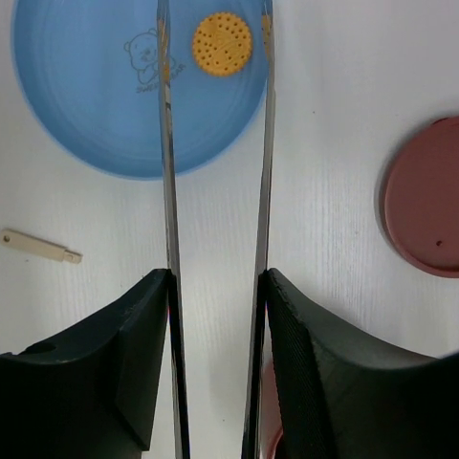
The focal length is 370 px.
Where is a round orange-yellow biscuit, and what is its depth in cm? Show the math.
Pixel: (223, 37)
Endpoints: (192, 44), (251, 44)
Size in pixels = 251 - 192 = 59 px
Actual size ≈ 4.7 cm
Depth = focal length · actual size / size in pixels = 370 · 4.7 / 59 = 29.5 cm
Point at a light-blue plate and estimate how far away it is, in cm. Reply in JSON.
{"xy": [85, 53], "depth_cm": 30.1}
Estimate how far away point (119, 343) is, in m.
0.079
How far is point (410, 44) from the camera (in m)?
0.314
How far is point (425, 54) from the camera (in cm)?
31.6
